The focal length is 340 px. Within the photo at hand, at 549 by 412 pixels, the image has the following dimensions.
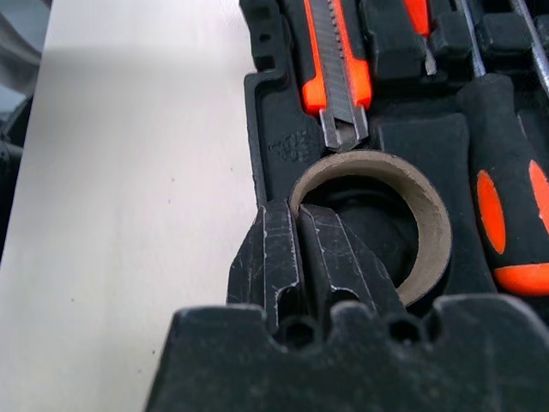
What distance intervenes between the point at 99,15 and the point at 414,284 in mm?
217

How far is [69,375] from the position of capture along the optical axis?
0.134 metres

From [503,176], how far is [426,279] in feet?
0.163

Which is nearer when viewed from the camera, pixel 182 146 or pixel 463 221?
pixel 463 221

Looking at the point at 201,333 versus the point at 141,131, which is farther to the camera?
the point at 141,131

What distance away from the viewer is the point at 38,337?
0.139 meters

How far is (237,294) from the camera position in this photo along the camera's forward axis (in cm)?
6.9

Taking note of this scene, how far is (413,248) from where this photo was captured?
4.70 inches

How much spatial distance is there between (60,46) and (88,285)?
0.453 ft

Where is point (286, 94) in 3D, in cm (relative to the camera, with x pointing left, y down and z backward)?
(-0.7, -4.6, -14.3)

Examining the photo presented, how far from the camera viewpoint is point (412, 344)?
5.3cm

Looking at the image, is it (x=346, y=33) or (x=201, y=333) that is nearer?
(x=201, y=333)

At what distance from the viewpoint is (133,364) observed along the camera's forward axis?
0.437 feet

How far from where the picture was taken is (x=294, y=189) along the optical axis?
12.0 cm

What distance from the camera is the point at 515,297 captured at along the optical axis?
0.391 ft

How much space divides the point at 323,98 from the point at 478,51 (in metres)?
0.071

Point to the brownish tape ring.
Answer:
[429, 207]

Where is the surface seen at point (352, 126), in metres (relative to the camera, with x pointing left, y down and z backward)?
(-0.034, -0.032, -0.139)
